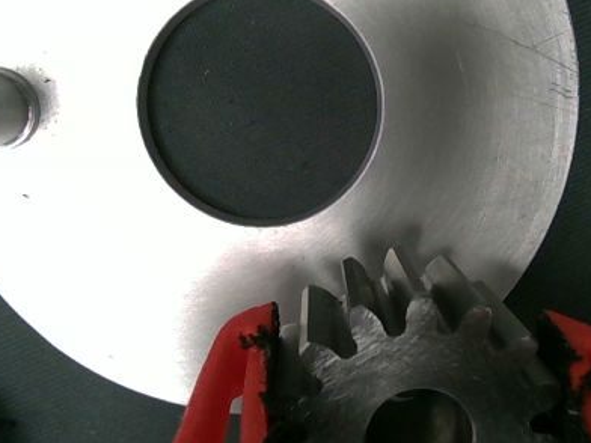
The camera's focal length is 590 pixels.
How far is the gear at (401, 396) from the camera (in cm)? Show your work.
True span ≈ 3.7 cm
Edges: (288, 394), (556, 399)
Apparent span = √((556 − 288)² + (399 − 394)²) = 268 px
Distance from the camera = focal length × true span / apparent span = 590 × 3.7 / 268 = 8.1 cm
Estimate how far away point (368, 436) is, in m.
0.082
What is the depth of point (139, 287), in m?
0.123
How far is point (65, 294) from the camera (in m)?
0.122
